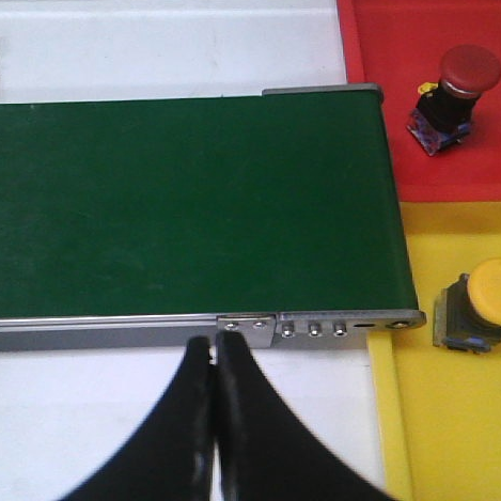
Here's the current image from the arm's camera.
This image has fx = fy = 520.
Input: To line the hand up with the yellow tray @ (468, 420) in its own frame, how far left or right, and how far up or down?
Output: In the tool frame, pointing the fingers straight at the yellow tray @ (468, 420) calls for a shift of 0.151 meters right and 0.149 meters down.
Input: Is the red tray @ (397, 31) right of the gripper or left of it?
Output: Right, no doubt.
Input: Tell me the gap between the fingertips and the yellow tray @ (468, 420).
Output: I'd put it at 0.268 meters.
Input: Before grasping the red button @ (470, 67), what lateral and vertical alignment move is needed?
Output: 0.161 meters right and 0.050 meters up should do it.
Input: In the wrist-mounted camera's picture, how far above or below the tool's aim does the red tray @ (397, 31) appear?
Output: I'd say 0.073 meters up.
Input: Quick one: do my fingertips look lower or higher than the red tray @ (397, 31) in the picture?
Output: In the picture, the fingertips appear lower than the red tray @ (397, 31).
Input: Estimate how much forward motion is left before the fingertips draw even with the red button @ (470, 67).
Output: Approx. 0.260 meters.
